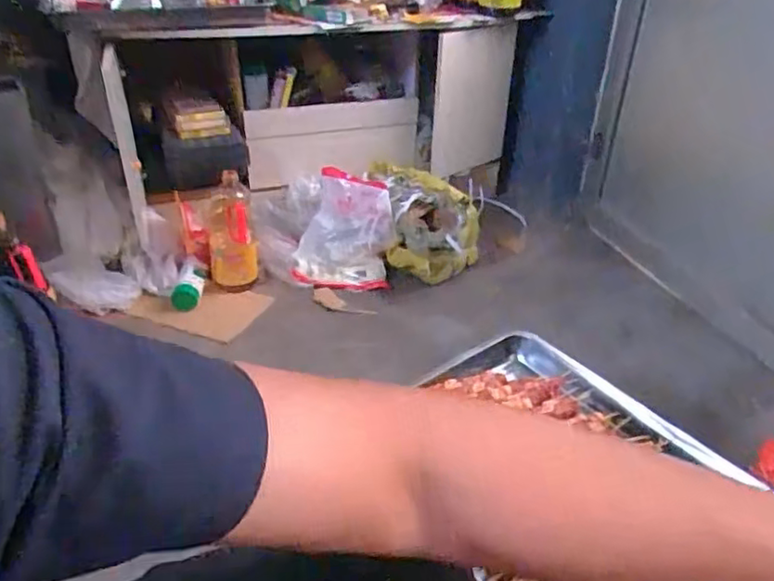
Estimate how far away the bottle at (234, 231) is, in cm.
144.7
